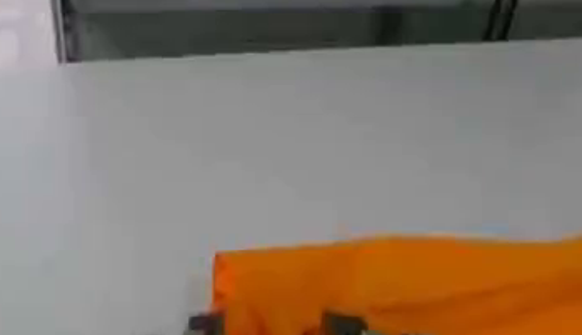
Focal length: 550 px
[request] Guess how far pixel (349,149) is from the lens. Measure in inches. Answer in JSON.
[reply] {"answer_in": 17.2}
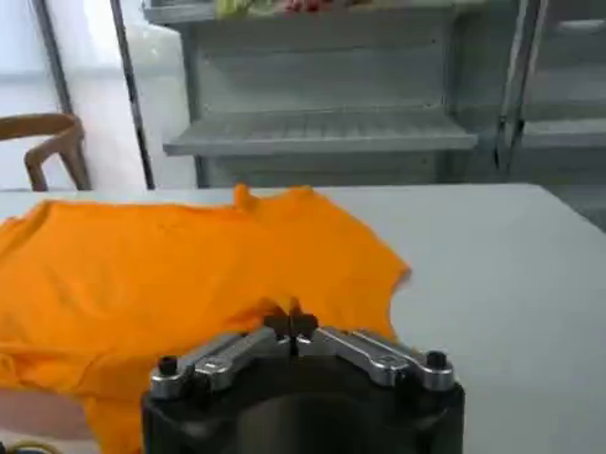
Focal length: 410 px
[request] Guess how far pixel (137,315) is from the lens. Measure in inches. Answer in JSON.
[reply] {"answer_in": 14.5}
